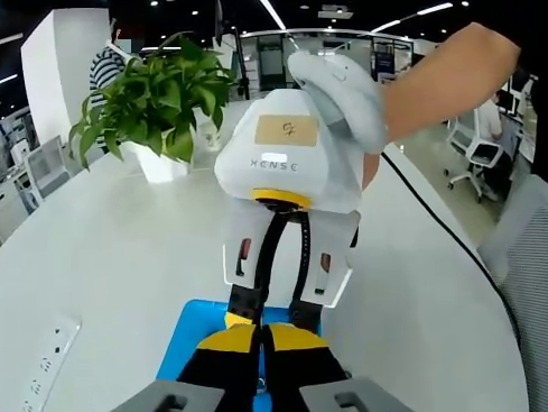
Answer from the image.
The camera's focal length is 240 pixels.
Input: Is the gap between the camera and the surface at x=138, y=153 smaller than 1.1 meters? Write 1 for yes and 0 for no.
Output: 1
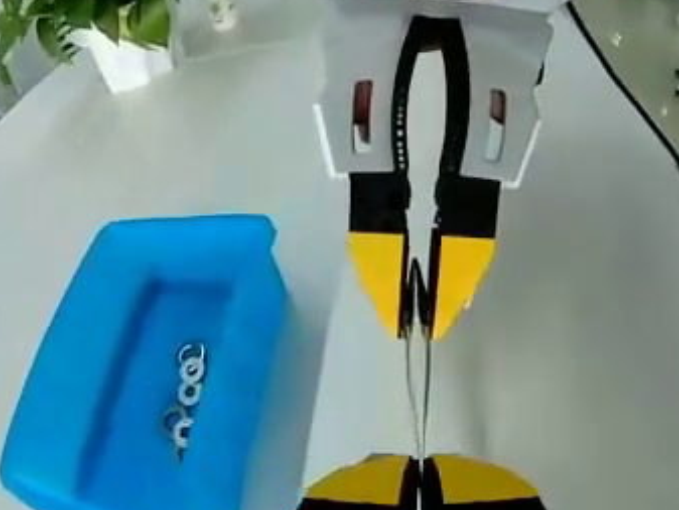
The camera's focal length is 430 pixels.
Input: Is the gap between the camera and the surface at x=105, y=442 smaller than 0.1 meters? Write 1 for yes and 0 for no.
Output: 0
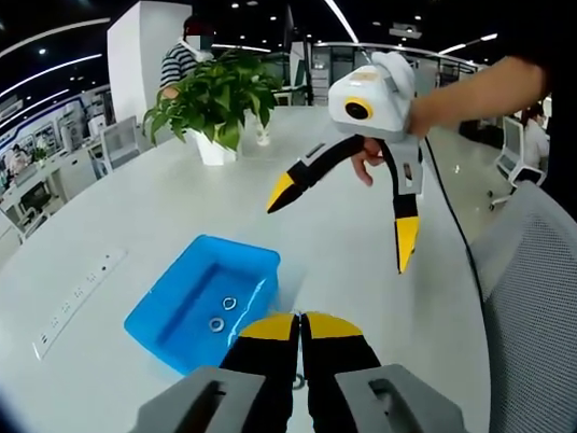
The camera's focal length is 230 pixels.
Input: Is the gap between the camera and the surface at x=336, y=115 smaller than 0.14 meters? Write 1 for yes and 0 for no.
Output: 0
